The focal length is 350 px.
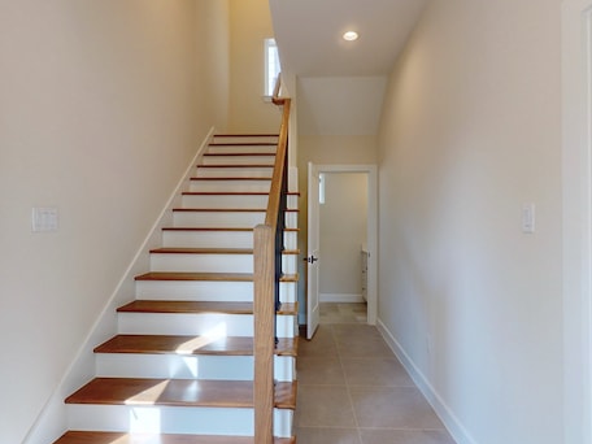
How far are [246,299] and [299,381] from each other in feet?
3.37

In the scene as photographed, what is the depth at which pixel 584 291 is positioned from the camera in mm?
1150

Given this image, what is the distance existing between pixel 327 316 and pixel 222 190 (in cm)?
256

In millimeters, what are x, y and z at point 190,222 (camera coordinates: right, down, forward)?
(-944, 7, 3058)

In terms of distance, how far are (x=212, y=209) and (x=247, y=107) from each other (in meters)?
3.10

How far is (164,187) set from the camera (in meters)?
2.94

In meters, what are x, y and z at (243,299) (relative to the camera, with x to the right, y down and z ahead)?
(-0.36, 0.52, 2.34)

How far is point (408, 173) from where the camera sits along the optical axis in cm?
311

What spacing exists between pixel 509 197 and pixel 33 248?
213 cm

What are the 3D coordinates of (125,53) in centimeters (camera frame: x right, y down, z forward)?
(-116, -114, 233)

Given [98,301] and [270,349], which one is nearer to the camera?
[270,349]

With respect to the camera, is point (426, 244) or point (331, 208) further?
point (331, 208)

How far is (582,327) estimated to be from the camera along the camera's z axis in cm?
116

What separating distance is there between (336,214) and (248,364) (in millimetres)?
4315

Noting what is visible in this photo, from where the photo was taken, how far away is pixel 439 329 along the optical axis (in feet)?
7.82

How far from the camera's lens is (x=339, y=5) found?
8.61 ft

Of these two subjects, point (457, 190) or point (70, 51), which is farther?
point (457, 190)

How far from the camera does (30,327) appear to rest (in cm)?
149

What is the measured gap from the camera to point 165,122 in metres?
3.01

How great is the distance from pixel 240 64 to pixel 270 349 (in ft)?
17.4

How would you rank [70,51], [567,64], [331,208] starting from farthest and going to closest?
[331,208] → [70,51] → [567,64]

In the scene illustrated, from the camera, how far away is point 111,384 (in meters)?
1.83

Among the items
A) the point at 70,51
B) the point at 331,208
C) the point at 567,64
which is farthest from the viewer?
the point at 331,208
